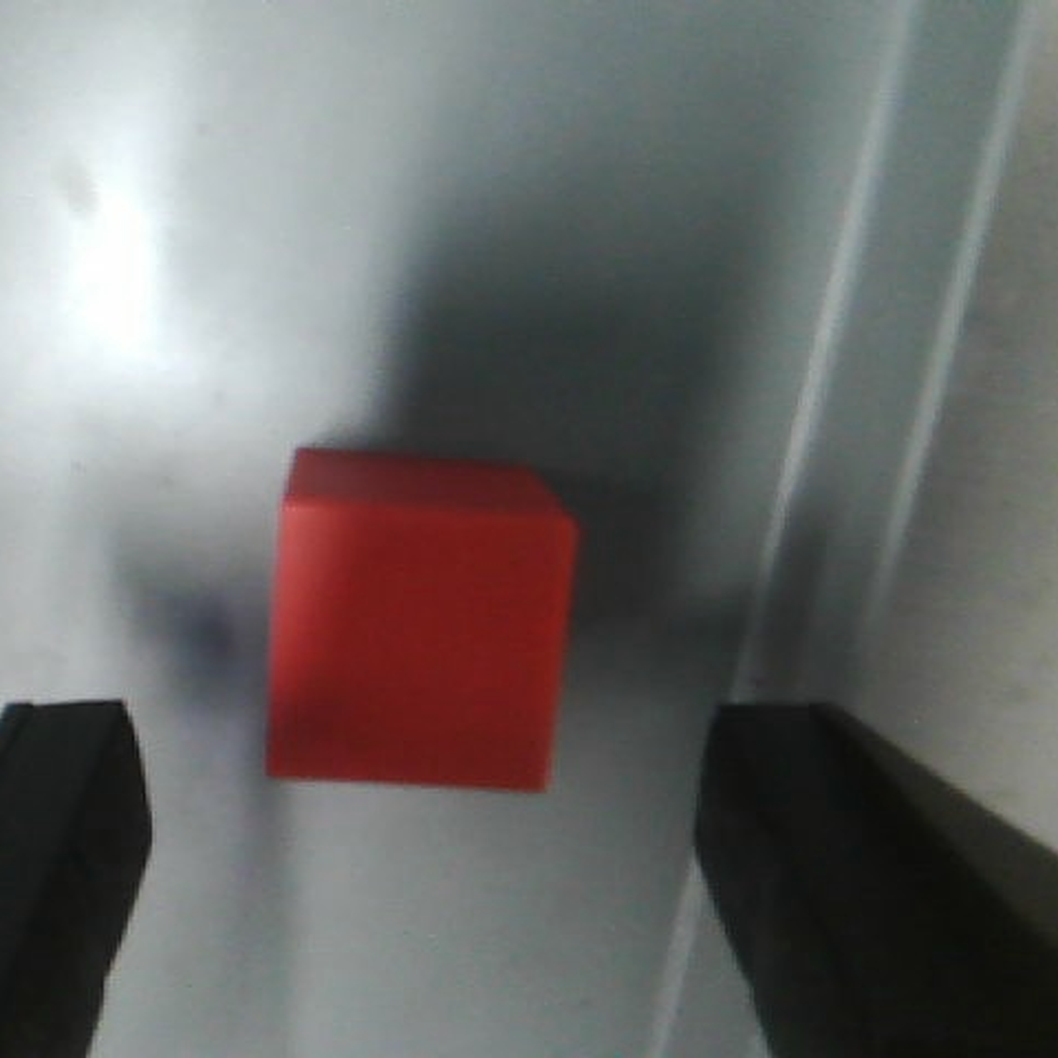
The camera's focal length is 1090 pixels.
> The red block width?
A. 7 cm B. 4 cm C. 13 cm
B
